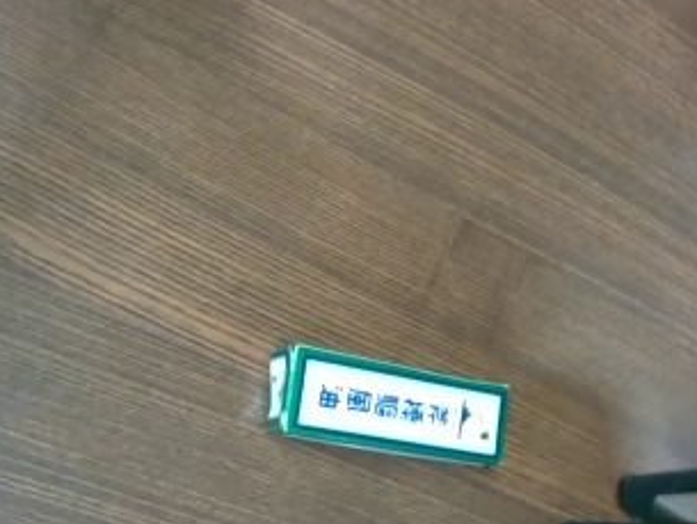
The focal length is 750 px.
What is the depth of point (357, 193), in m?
0.31
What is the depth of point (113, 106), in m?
0.28
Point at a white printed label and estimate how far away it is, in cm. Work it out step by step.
Pixel: (369, 403)
Opposite edges: (394, 440), (405, 379)
Apparent size = sqrt((405 - 394)**2 + (440 - 379)**2) = 62 px
Actual size ~ 2.3 cm
Distance = focal length * actual size / apparent size = 750 * 2.3 / 62 = 27.8 cm
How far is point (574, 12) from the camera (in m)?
0.35
